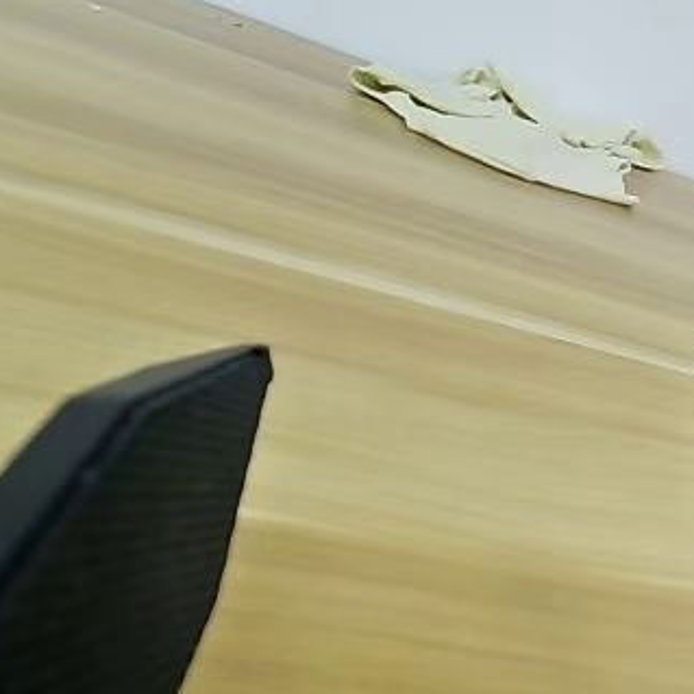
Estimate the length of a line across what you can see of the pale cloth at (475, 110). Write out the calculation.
True size ≈ 23.2 cm
Edge pixels: (369, 65), (629, 176)
Size in pixels = sqrt((629 - 369)^2 + (176 - 65)^2) = 283 px
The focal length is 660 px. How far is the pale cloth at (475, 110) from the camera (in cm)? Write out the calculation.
Depth = focal length * true size / size in pixels = 660 * 23.2 / 283 = 54.1 cm
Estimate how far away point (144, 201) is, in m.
0.25
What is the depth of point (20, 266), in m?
0.19
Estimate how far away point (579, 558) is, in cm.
16.1
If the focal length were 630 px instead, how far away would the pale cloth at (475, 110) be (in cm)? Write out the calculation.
Depth = focal length * true size / size in pixels = 630 * 23.2 / 283 = 51.6 cm
